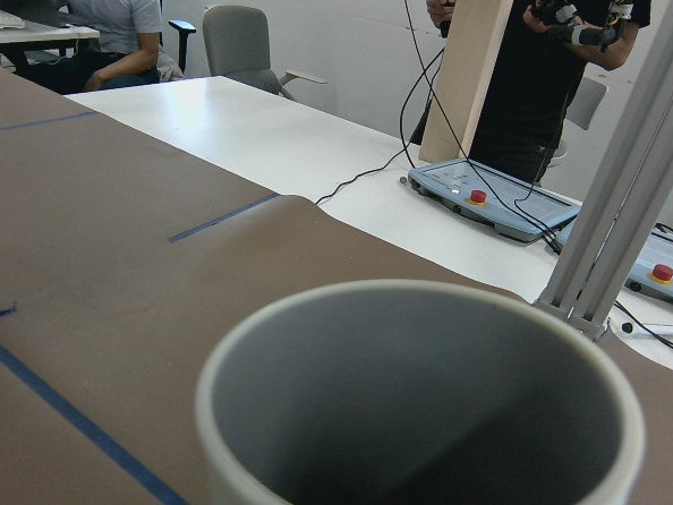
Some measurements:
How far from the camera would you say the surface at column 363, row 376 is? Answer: That's 0.145 meters.
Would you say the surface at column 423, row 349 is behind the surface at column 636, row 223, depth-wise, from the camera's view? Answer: no
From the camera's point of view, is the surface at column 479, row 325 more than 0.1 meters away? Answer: yes
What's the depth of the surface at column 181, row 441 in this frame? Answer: Depth: 0.369 meters.
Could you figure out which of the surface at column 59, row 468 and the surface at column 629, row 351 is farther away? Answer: The farther one is the surface at column 629, row 351.
